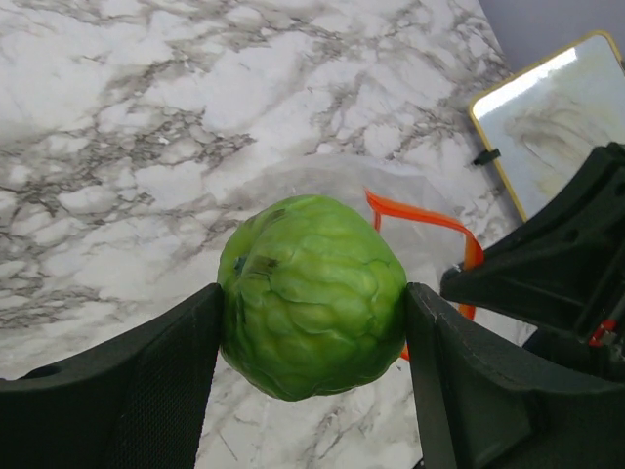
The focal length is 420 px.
> Depth estimate for the point at (385, 49), please. Measure in inches. Tell me briefly.
The point at (385, 49) sits 22.6 inches from the camera.
> For this image, determine the depth of the pale green cabbage ball at (312, 296). Measure in inches. Answer in a sentence.
From the viewpoint of this photo, the pale green cabbage ball at (312, 296) is 4.7 inches away.
> Which has the larger depth value, the point at (447, 80) or the point at (430, 263)? Answer in a sentence.
Of the point at (447, 80) and the point at (430, 263), the one farther from the camera is the point at (447, 80).
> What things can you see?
Green cabbage-like ball, clear plastic bag with orange trim, marble-patterned surface, black gripper parts, yellow-edged panel.
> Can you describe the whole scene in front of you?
A round green object that looks like a cabbage is between two black gripper fingers, above a white and grey marble-patterned surface. Behind it is a clear plastic bag with an orange edge, next to another black gripper-like part on the right. A pale panel with a yellow edge is at the upper right.
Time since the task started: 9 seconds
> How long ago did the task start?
The task started 9 seconds ago.
> Camera-to-point at (131, 296) range in inches? Answer in a sentence.
Measured from the camera, the point at (131, 296) is 13.4 inches away.
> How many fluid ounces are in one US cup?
There are 8 fluid ounces in one US cup.
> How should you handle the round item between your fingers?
Grip gently and keep it steady.
